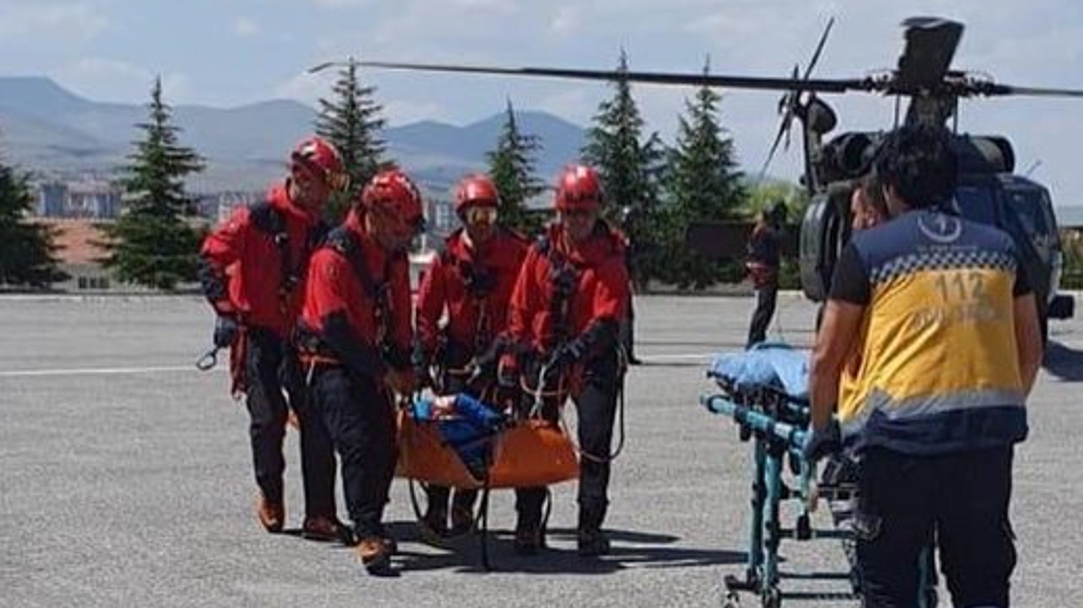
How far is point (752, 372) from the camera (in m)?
7.357
